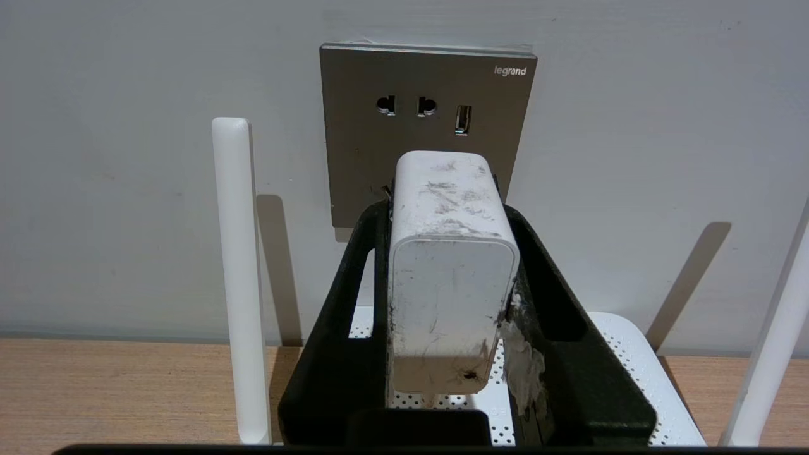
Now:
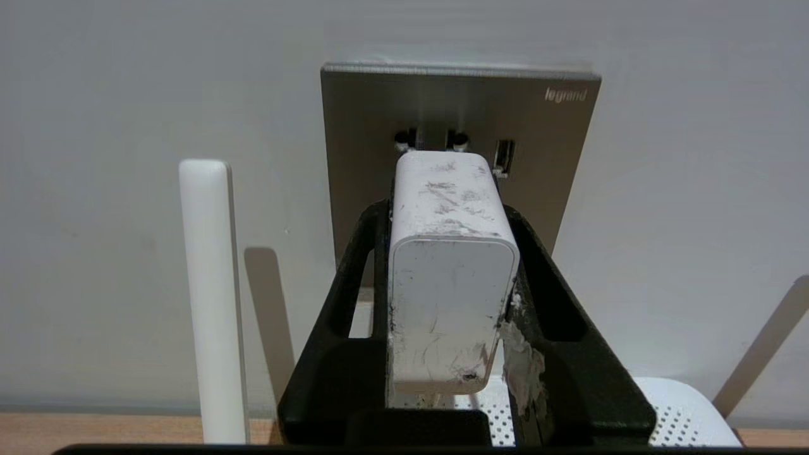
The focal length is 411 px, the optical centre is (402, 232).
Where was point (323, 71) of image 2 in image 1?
[322, 49]
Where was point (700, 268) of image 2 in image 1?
[629, 215]
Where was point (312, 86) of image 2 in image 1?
[311, 61]
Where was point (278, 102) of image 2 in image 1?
[285, 74]
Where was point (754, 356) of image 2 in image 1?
[677, 292]
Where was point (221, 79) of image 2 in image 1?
[240, 55]
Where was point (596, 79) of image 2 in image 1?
[534, 58]
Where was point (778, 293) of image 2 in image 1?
[693, 238]
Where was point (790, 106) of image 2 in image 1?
[689, 82]
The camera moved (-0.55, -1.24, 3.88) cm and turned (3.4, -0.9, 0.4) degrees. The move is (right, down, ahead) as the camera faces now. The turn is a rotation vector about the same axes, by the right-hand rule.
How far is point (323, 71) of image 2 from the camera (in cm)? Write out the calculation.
Same point in image 1: (322, 49)
Lens distortion: small
Corrected for the turn = (322, 49) rotated by (-3.4, 0.9, -0.4) degrees = (329, 79)
Disparity in y = 79 − 71 = 8 px, too small to triangulate
Depth ≈ 12.2 cm
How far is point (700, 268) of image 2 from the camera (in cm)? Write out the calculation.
Same point in image 1: (629, 215)
Lens distortion: small
Corrected for the turn = (629, 215) rotated by (-3.4, 0.9, -0.4) degrees = (637, 238)
Disparity in x = 637 − 700 = -63 px
Pixels from centre = 637 − 402 = 235 px
Depth = (focal length × move right − pixels from centre × move ahead) / disparity = (411 × (-0.55) − 235 × 3.88) / (-63) = (-226.05 − 911.8) / (-63) = -1137.85 / (-63) = 18.1 cm
